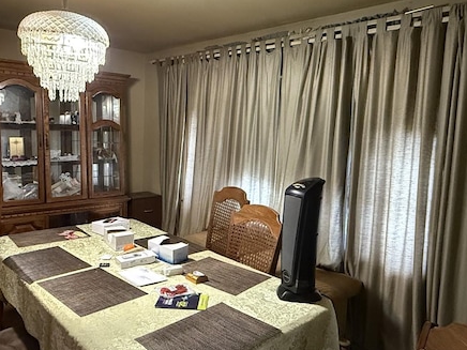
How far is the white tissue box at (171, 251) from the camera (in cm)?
196.5
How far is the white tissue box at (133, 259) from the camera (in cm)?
191.3
